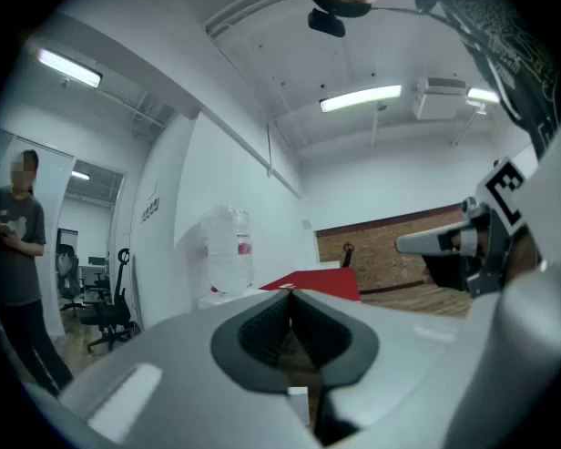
| the bottle located at x=228, y=249 to the surface at x=369, y=162 dist | 109.7 inches. |
| nearer of the surface at x=270, y=281 and the bottle located at x=228, y=249 | The bottle located at x=228, y=249. |
| spatial distance the surface at x=230, y=278 to the surface at x=295, y=95 | 86.5 inches. |
